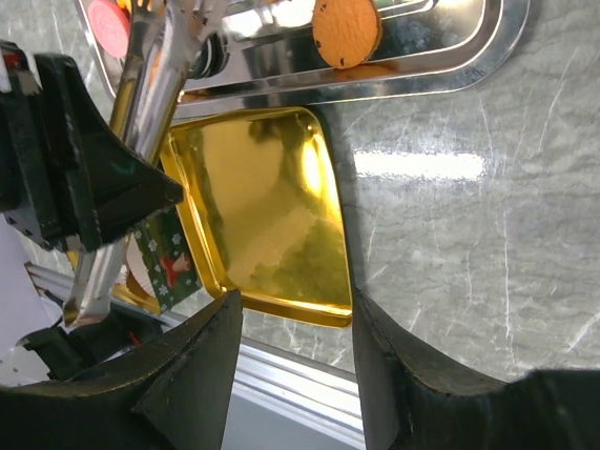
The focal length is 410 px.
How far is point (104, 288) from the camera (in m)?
0.252
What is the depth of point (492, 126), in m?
0.221
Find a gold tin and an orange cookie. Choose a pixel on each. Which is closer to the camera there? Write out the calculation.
Gold tin: at (261, 209), depth ≈ 34.8 cm
Orange cookie: at (347, 24), depth ≈ 23.1 cm
Compare the depths: 23.1 < 34.8
Closer to the camera: orange cookie
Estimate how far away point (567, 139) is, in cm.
20.4
